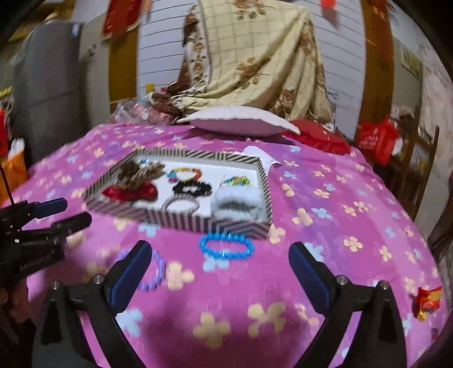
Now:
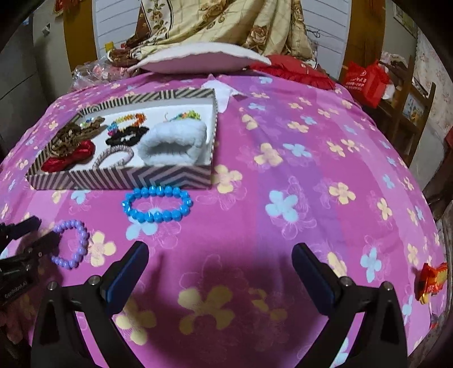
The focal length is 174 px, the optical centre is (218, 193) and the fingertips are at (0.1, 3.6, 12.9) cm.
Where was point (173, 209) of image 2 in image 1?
[241, 252]
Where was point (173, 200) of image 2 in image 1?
[239, 245]
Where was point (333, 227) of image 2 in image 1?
[346, 268]
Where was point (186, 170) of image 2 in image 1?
[254, 225]
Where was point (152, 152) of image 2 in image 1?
[222, 207]
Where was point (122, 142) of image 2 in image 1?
[187, 192]
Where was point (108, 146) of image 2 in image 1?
[175, 193]
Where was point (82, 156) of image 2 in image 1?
[148, 196]
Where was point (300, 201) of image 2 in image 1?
[325, 249]
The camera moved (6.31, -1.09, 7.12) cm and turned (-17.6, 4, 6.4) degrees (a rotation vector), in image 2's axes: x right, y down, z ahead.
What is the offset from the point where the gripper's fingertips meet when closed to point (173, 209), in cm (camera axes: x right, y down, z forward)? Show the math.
Match in image 1: (241, 252)
Lens distortion: small
Corrected for the turn = (241, 252) rotated by (17.6, -4, -6.4) degrees = (231, 194)
Shift in x = 231 - 173 = 58 px
Pixels from centre = 231 - 218 = 13 px
Depth = (focal length * move right - pixels from centre * move ahead) / shift = (174 * 6.31 - 13 * 7.12) / 58 = (1097.94 - 92.56) / 58 = 1005.38 / 58 = 17.3 cm
Right of the camera = (x - centre x) * depth / focal length = (173 - 218) * 17.3 / 174 = -4.5 cm
Down from the camera = (y - centre y) * depth / focal length = (209 - 193) * 17.3 / 174 = 1.6 cm
From the fingertips = (right, down, depth) - fingertips = (-4.5, 1.6, 17.3) - (0.1, 3.6, 12.9) = (-4.6, -2.0, 4.4) cm
Is that point where the fingertips would close? no
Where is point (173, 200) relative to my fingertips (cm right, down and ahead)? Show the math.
Match in image 1: (239, 245)
Lens distortion: small
Corrected for the turn = (239, 245) rotated by (17.6, -4, -6.4) degrees = (229, 188)
Shift in x = 229 - 173 = 56 px
Pixels from centre = 229 - 218 = 11 px
Depth = (focal length * move right - pixels from centre * move ahead) / shift = (174 * 6.31 - 11 * 7.12) / 56 = (1097.94 - 78.32) / 56 = 1019.62 / 56 = 18.2 cm
Right of the camera: about -4.9 cm
Down from the camera: about 0.8 cm
From the fingertips = (right, down, depth) - fingertips = (-4.9, 0.8, 18.2) - (0.1, 3.6, 12.9) = (-5.0, -2.8, 5.3) cm
Is that point where the fingertips would close? no
